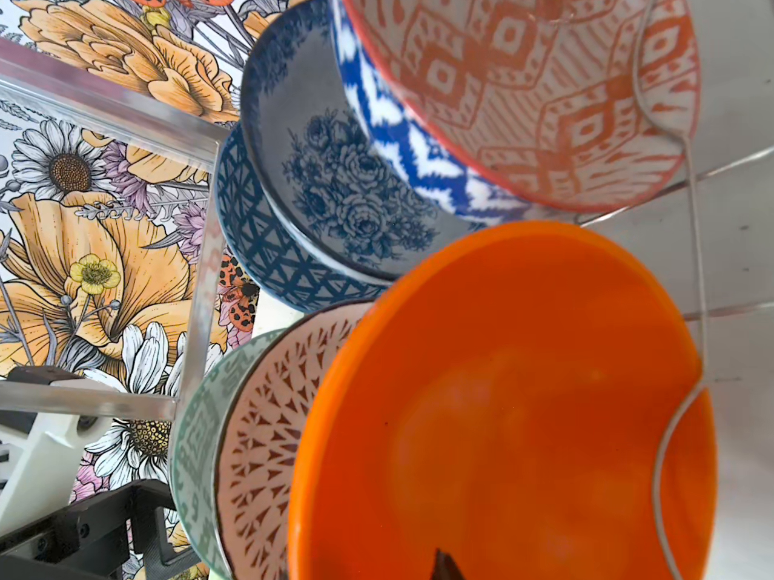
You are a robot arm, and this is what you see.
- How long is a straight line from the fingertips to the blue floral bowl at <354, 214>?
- 0.154m
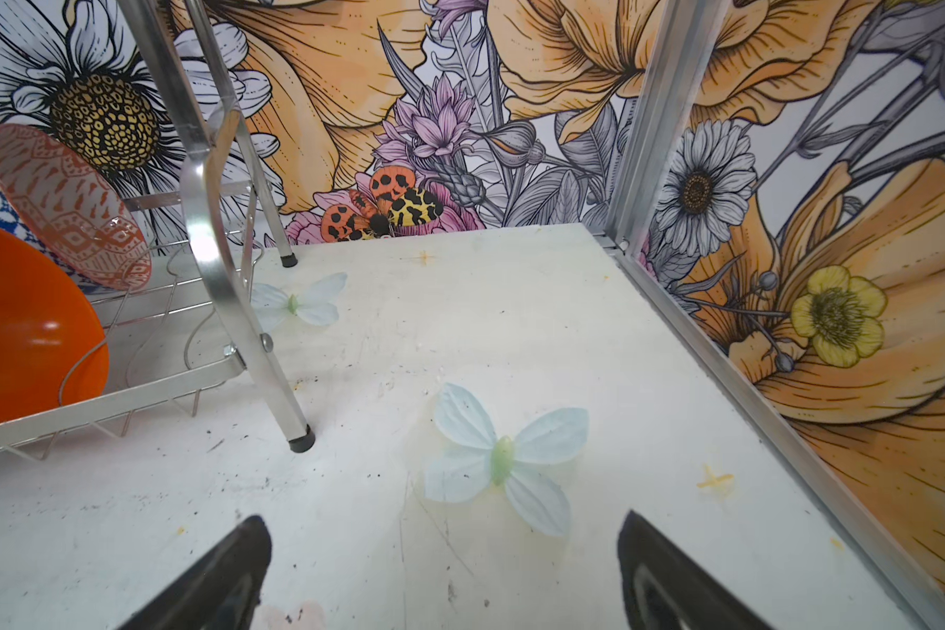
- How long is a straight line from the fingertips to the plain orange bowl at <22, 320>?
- 0.303m
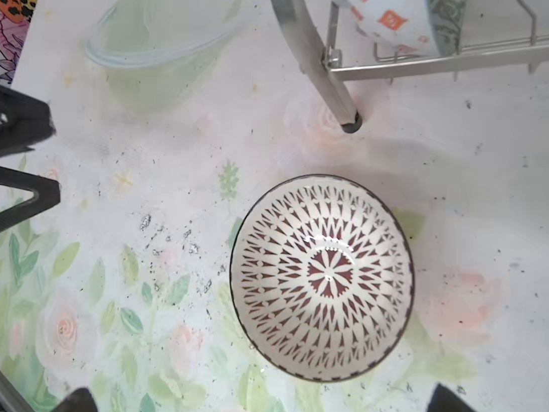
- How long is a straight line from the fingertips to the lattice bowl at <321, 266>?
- 0.159m
